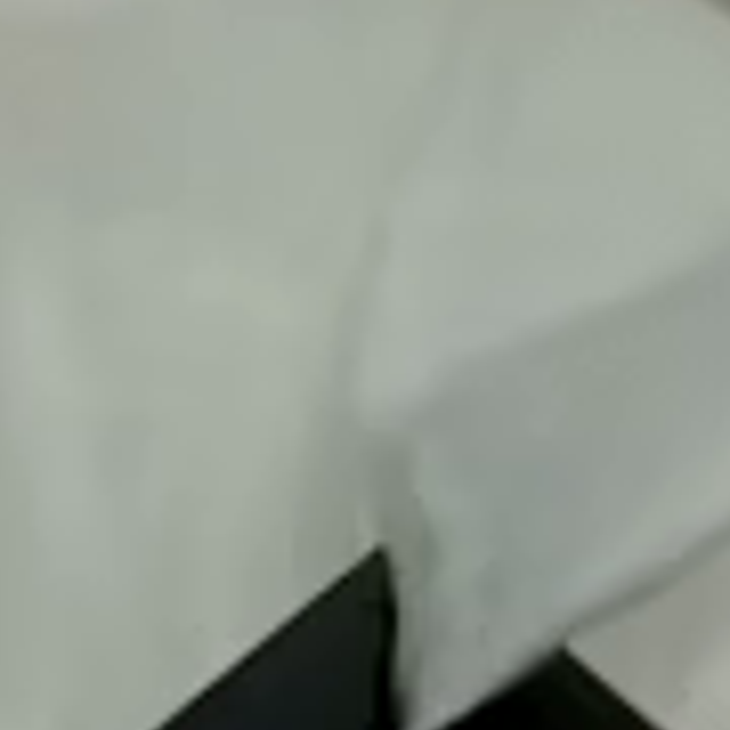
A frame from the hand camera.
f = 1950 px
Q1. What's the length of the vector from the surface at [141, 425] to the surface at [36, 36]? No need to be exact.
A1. 83 mm.

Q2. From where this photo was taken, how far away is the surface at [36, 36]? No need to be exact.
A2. 400 mm.

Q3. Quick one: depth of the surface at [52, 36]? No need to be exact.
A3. 400 mm.

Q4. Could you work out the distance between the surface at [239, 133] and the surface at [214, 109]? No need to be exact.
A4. 7 mm.

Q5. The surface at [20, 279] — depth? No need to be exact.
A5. 394 mm.

